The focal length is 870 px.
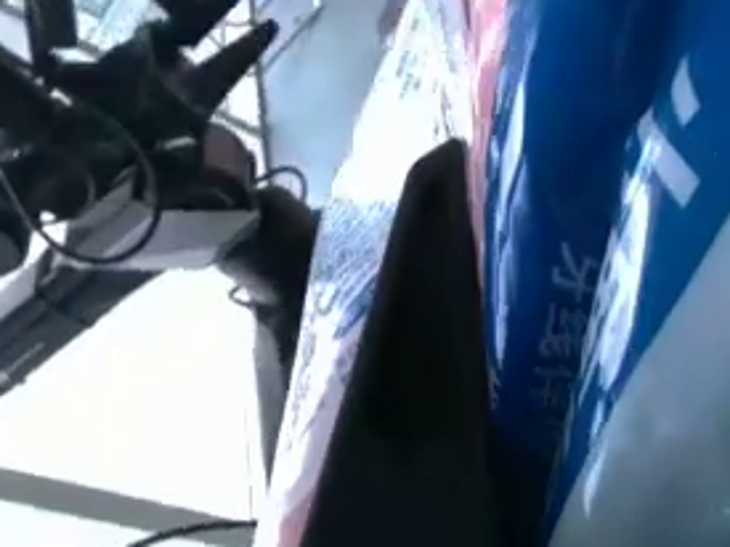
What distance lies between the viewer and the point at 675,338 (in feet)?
0.208

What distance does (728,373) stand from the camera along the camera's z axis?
63mm

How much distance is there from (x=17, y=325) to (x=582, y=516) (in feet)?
1.935

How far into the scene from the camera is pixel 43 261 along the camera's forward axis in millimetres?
587

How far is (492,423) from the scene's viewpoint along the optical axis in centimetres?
7.8

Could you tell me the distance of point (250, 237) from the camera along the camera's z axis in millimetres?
613

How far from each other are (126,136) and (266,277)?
0.465ft

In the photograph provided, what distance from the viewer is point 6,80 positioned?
1.724 ft

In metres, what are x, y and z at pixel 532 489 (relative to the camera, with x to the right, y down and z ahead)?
(0.015, 0.019, 0.076)

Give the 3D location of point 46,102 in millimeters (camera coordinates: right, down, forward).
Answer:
(-195, -106, 539)

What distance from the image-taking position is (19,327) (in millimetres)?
604

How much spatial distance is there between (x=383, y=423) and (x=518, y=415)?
12 millimetres

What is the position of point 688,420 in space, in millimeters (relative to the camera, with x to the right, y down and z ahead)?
(24, 11, 64)

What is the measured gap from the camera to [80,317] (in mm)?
598

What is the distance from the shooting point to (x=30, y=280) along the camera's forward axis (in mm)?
592
